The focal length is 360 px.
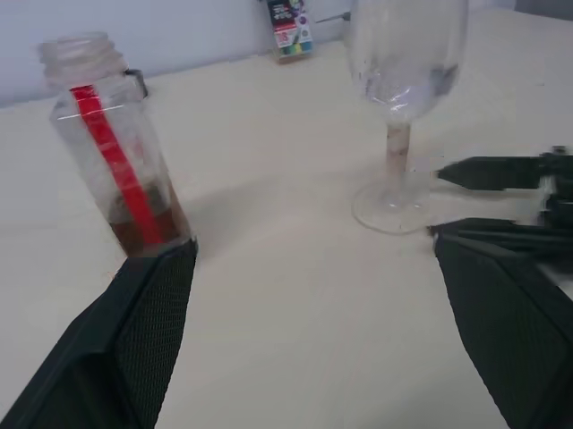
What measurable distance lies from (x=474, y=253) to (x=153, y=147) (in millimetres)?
198

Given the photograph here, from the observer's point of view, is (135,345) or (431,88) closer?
(135,345)

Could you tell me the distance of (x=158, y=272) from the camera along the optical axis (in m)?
0.074

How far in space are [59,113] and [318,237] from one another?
0.185 meters

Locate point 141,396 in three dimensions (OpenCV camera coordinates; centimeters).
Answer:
(-2.7, 3.4, 6.6)

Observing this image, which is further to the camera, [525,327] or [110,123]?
[110,123]

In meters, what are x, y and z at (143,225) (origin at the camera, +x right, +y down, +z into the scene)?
(-0.095, 0.006, 0.235)

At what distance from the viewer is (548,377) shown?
0.197ft

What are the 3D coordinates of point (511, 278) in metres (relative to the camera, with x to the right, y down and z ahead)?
(0.045, 0.012, 0.070)

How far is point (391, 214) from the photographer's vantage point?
286mm

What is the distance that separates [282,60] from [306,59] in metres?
0.041

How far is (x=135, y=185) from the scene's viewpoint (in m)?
0.219

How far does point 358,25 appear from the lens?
7.98 inches

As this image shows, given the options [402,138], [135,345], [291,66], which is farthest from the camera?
[291,66]

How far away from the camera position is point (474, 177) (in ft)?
0.936

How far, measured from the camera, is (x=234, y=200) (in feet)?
1.042

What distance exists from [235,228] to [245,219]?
0.012 m

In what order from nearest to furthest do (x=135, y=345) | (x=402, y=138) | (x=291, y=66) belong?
(x=135, y=345) < (x=402, y=138) < (x=291, y=66)

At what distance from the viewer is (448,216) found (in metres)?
0.278

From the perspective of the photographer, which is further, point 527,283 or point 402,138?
point 402,138

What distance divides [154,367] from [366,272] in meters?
0.194

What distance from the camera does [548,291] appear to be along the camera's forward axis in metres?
0.066

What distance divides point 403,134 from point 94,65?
20.3 cm
